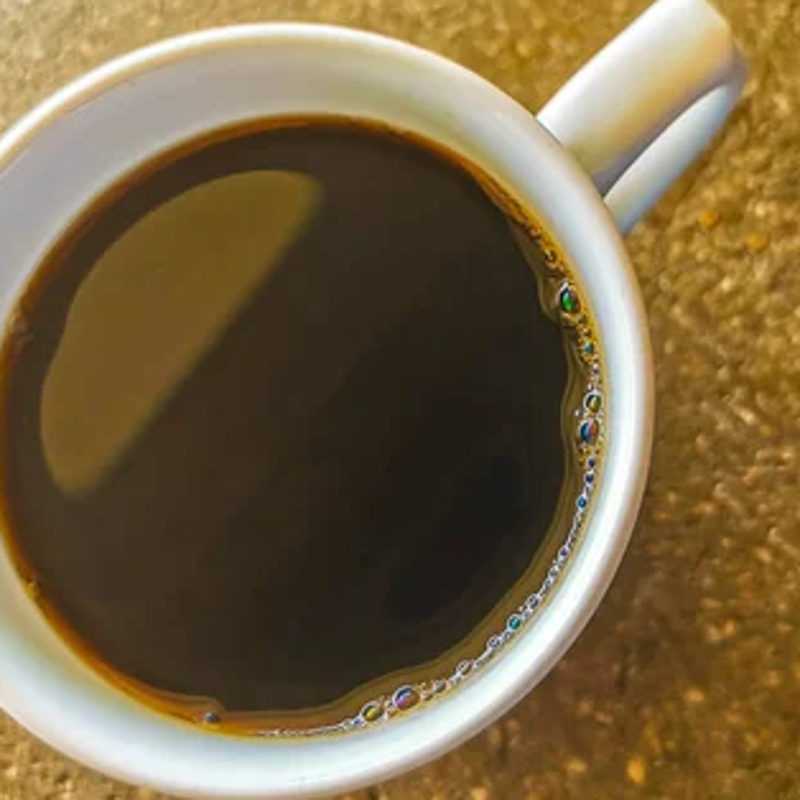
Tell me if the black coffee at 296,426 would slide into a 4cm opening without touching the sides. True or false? false
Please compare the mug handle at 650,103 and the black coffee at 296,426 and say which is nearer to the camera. the mug handle
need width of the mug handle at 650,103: 1.6cm
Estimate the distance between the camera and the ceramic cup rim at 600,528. 23.1cm
